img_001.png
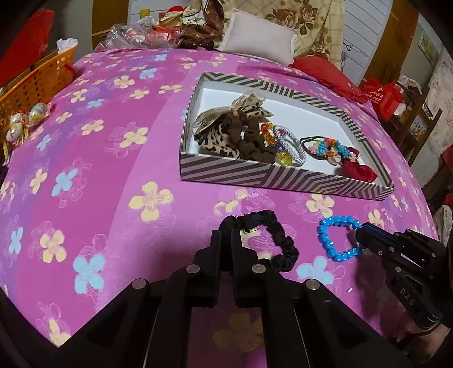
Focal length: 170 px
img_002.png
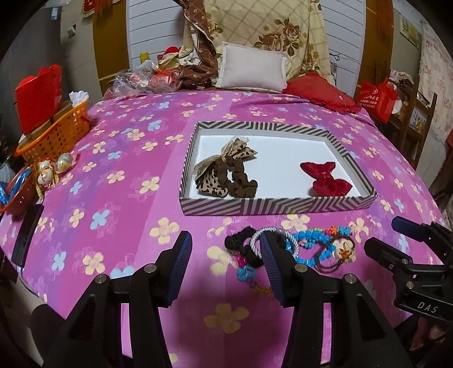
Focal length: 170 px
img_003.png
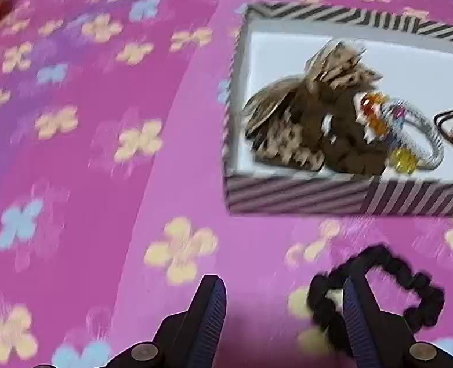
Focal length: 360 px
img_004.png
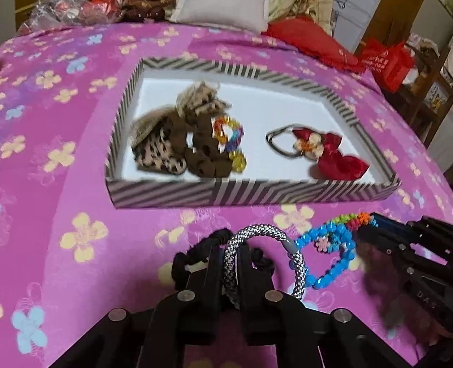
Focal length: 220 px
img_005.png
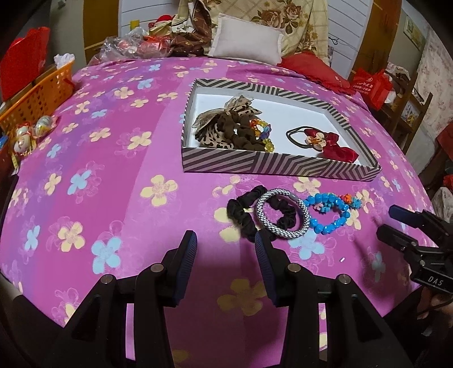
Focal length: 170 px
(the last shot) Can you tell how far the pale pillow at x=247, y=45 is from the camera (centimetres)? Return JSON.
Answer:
{"answer_cm": 68.9}
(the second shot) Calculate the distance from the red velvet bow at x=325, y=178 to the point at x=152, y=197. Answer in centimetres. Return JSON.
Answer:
{"answer_cm": 29.3}
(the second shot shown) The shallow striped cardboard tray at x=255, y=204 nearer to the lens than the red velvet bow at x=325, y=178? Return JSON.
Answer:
{"answer": true}
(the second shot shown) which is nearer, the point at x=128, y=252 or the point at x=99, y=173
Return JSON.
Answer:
{"answer": "point at x=128, y=252"}
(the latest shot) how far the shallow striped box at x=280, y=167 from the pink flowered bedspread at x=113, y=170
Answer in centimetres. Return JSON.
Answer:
{"answer_cm": 20.7}
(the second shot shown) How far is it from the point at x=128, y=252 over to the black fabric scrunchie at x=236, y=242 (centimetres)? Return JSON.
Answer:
{"answer_cm": 14.3}
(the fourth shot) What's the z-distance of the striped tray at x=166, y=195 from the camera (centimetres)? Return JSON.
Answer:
{"answer_cm": 15.7}
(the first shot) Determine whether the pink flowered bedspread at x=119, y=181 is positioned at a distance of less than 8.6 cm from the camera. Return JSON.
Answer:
{"answer": false}
